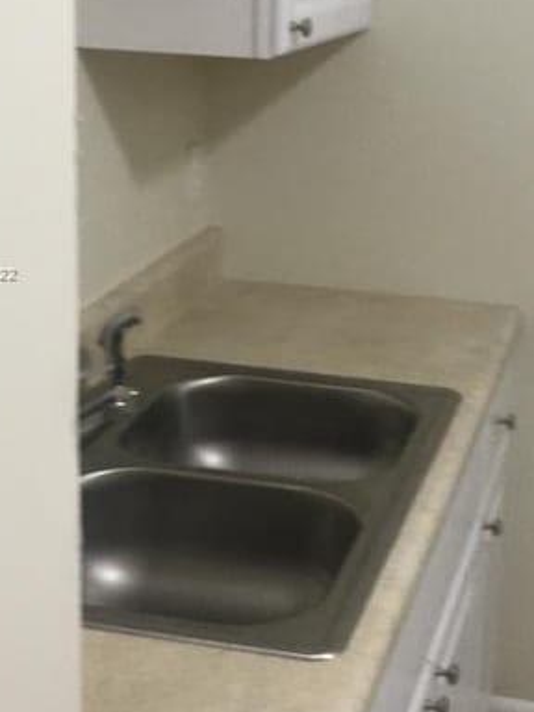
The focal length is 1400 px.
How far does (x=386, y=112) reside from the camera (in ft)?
8.47

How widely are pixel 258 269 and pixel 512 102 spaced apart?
1.96 ft

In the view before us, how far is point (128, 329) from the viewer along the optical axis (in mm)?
2207

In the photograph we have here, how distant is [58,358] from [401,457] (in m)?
1.32

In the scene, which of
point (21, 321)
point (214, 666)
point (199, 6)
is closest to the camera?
point (21, 321)

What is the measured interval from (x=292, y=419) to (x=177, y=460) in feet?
0.64

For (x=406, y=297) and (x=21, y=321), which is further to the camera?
(x=406, y=297)

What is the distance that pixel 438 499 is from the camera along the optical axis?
182cm

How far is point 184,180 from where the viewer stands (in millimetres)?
2623

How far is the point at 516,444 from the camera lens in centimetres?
271

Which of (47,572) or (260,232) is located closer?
(47,572)

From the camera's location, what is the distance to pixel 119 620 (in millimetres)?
1546

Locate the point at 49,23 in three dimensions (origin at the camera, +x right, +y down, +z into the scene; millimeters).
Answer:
(-97, -149, 629)

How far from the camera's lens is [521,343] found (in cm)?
264

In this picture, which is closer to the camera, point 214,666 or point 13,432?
point 13,432

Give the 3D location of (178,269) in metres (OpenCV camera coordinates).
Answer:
(-0.16, -0.16, 2.55)

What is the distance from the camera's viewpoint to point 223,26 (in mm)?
1943

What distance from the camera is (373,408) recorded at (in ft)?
7.29

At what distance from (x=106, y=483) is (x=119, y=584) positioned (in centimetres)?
14

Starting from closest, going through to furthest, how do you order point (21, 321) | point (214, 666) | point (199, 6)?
point (21, 321) → point (214, 666) → point (199, 6)

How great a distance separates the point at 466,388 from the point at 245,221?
69 centimetres

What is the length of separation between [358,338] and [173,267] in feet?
1.17

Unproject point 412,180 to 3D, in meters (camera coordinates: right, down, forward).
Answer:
(0.27, -0.33, 2.61)
